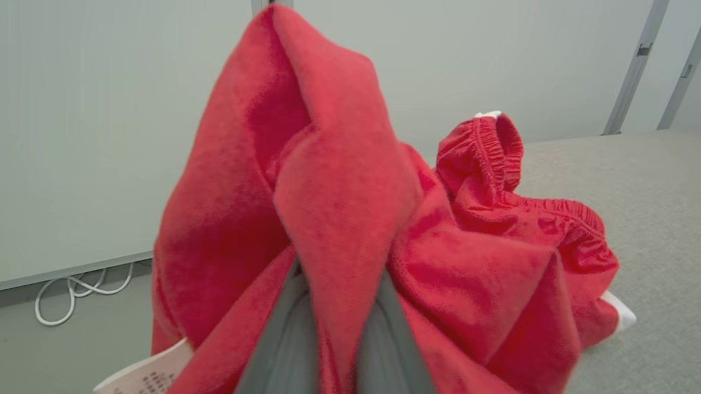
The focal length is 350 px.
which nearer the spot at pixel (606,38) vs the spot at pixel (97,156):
the spot at pixel (97,156)
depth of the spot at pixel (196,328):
11 centimetres
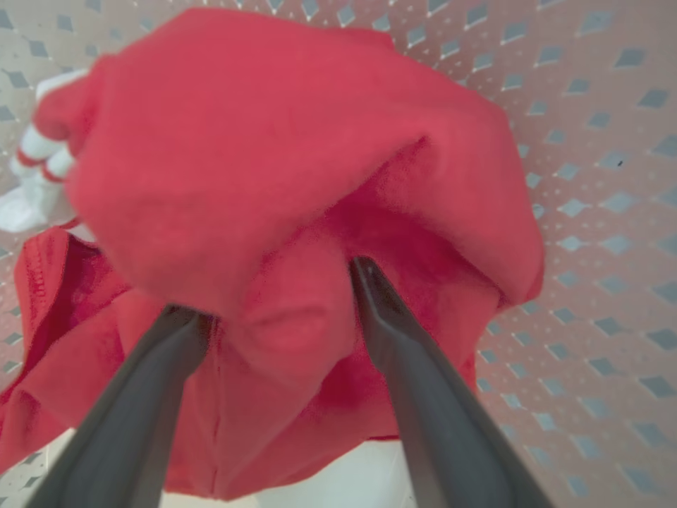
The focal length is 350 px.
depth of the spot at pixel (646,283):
9 centimetres
